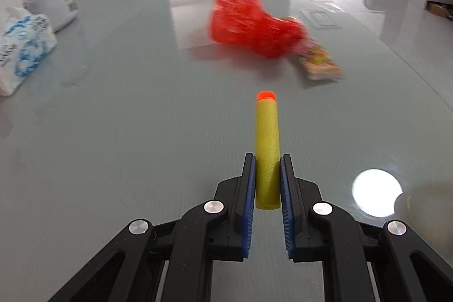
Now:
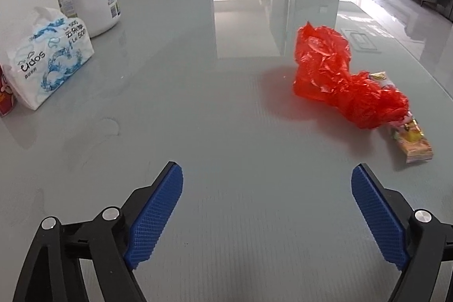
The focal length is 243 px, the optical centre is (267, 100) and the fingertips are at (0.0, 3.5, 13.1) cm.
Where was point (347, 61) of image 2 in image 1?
[257, 9]
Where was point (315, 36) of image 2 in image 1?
out of view
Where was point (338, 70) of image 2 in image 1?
[247, 15]
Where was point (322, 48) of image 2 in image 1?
[232, 0]
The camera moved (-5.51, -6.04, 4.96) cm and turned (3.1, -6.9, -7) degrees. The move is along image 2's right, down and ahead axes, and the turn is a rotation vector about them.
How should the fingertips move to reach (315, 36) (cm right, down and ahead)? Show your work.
Match in image 1: out of view, so can't triangulate
Depth ≈ 27.8 cm
Right of the camera ≈ 5.6 cm
Down from the camera ≈ -7.6 cm
Offset = (right, down, depth) - fingertips = (5.6, -7.6, 27.8) - (0.0, 3.5, 13.1) = (5.6, -11.1, 14.7) cm
Between the fingers? no
